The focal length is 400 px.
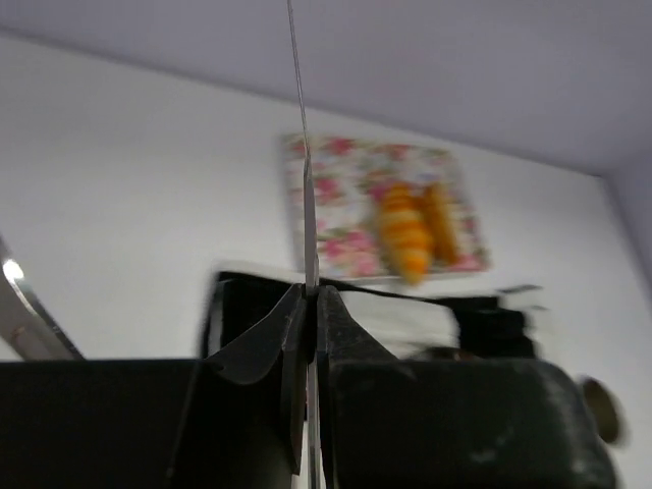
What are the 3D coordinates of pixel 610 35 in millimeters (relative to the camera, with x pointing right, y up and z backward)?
(374, 285, -523)

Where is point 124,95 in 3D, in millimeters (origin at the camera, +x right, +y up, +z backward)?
(-249, 189, -481)

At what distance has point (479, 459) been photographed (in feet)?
0.095

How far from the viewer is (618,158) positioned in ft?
2.583

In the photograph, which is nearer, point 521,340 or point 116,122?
point 116,122

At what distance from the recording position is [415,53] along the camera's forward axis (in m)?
0.528

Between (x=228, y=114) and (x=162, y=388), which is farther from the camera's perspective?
(x=228, y=114)

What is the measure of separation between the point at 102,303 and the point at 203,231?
0.410ft

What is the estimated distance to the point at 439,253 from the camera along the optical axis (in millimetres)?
530

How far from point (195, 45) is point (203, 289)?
30.5 centimetres

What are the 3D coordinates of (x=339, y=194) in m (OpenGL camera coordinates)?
(0.015, 0.077, -0.548)

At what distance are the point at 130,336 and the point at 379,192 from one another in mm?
370

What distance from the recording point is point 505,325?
548 millimetres

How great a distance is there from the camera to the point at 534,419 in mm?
31

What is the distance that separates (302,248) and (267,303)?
9.4 centimetres

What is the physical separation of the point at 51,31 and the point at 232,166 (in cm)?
25.3

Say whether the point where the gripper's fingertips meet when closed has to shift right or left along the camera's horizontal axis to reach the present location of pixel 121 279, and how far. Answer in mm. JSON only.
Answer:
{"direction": "left", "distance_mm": 199}

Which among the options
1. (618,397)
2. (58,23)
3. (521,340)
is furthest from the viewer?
(618,397)

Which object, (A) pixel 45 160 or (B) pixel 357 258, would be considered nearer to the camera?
(A) pixel 45 160

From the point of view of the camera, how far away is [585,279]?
0.688 m

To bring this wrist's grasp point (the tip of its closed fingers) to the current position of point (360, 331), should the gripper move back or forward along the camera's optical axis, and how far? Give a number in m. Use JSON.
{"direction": "back", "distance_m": 0.053}

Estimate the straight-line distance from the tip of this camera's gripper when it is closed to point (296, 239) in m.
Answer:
0.346

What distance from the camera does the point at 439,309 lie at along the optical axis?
1.654 ft

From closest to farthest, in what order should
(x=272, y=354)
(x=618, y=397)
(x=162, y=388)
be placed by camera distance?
(x=162, y=388), (x=272, y=354), (x=618, y=397)

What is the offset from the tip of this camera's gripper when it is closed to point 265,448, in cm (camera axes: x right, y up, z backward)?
(-0.4, -1.5, 8.8)

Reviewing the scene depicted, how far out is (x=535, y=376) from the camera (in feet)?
0.108

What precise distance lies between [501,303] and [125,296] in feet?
1.597
